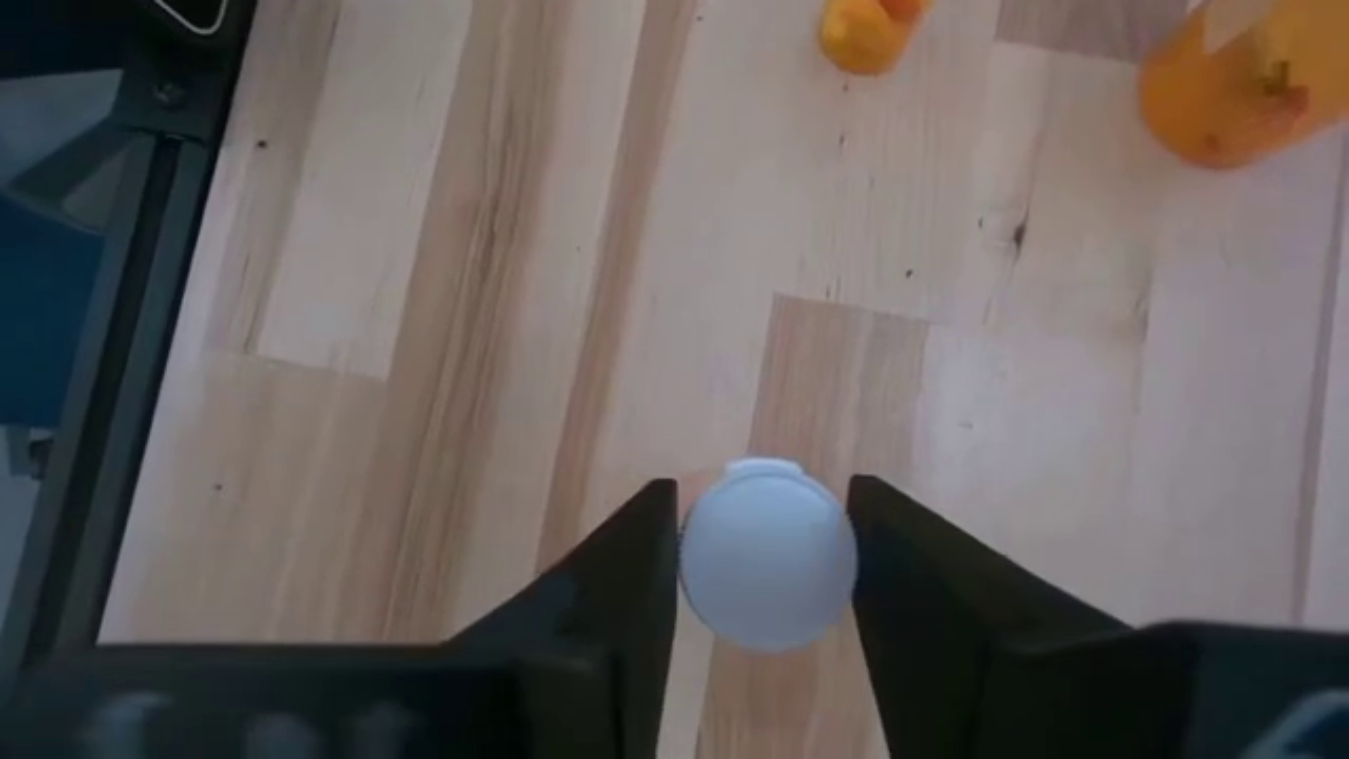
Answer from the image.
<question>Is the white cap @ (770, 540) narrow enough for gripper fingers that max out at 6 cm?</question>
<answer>yes</answer>
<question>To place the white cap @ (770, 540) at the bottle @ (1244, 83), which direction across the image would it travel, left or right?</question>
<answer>right</answer>
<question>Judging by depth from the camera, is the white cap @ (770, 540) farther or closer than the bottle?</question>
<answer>closer</answer>
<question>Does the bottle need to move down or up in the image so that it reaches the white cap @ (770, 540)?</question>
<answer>down</answer>
